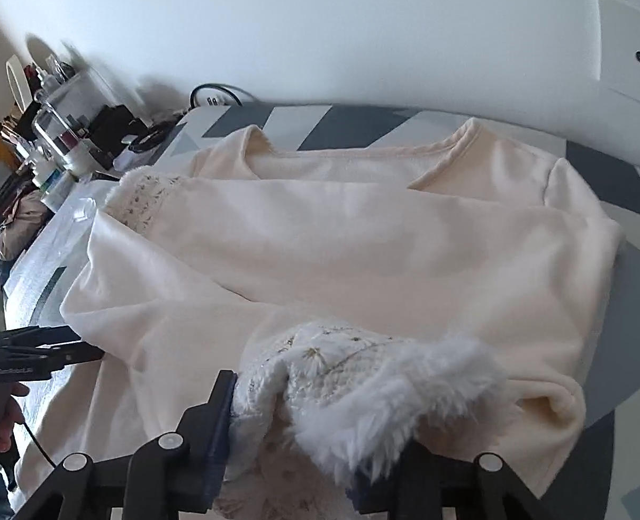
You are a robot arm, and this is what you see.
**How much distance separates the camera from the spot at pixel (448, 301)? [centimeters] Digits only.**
17.2

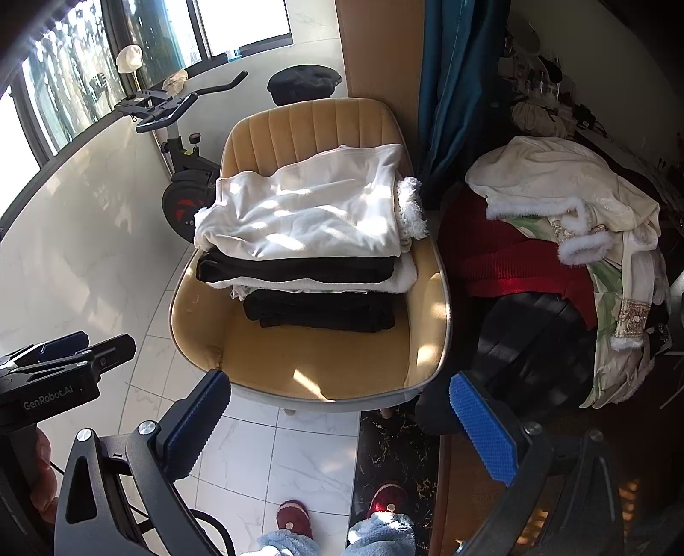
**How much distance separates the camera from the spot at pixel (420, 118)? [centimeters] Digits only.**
47.5

